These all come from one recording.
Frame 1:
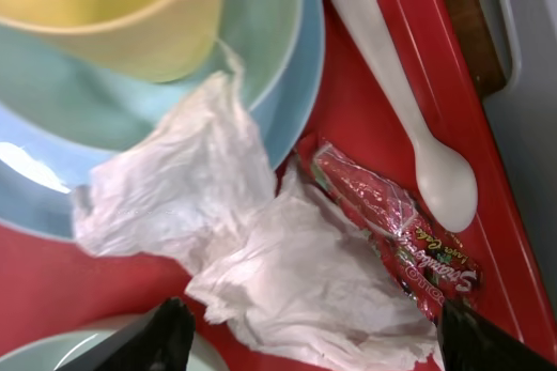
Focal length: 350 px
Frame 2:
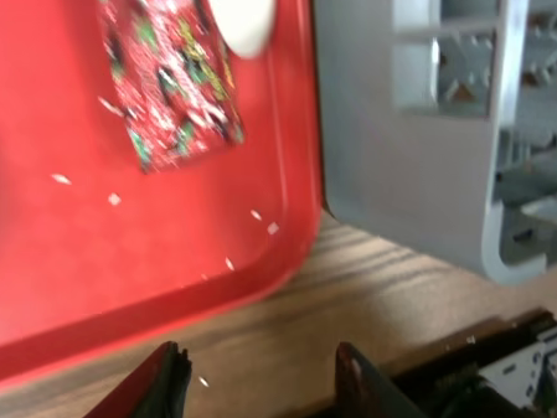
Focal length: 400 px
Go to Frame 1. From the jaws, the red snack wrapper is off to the right as seen in the photo.
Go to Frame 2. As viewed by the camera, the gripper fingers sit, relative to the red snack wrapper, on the right.
